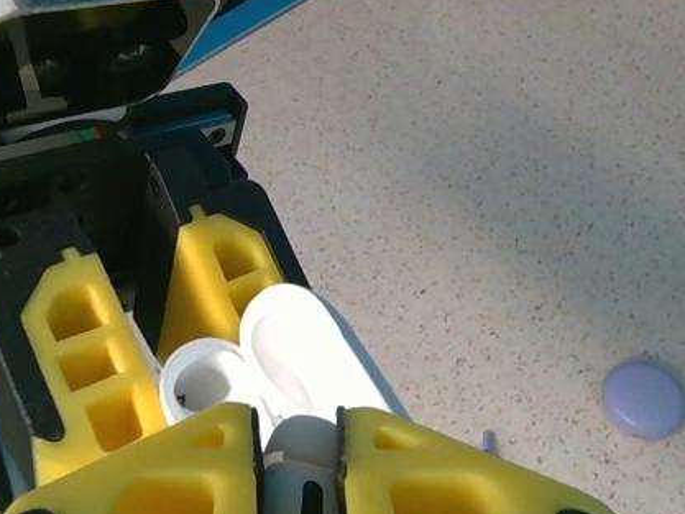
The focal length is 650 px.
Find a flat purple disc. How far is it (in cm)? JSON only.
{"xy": [648, 398], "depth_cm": 40.5}
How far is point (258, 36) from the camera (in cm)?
75.4
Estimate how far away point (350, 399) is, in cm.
12.4
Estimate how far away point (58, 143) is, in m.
0.154
